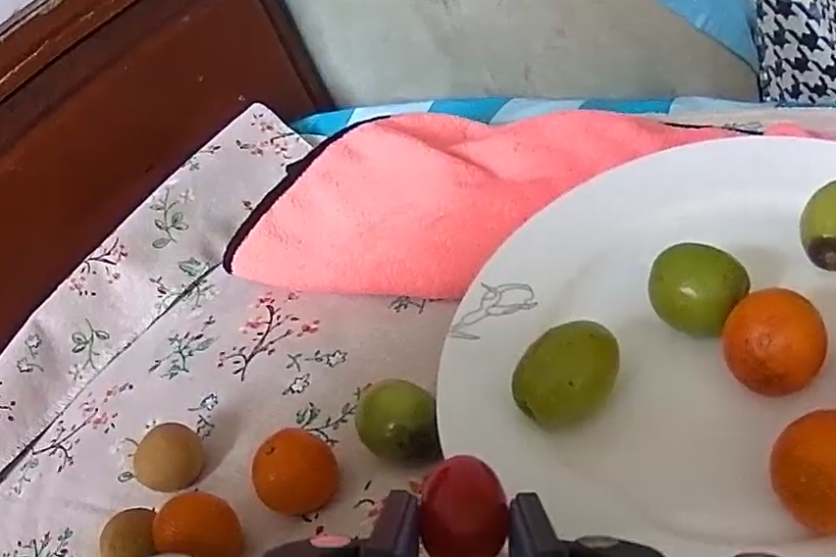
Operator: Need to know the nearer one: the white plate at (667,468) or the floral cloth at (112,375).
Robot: The white plate
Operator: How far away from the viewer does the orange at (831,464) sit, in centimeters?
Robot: 15.9 centimeters
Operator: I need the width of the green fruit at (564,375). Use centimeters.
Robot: 3.6 centimeters
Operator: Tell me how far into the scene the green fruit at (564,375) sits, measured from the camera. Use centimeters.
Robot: 21.7 centimeters
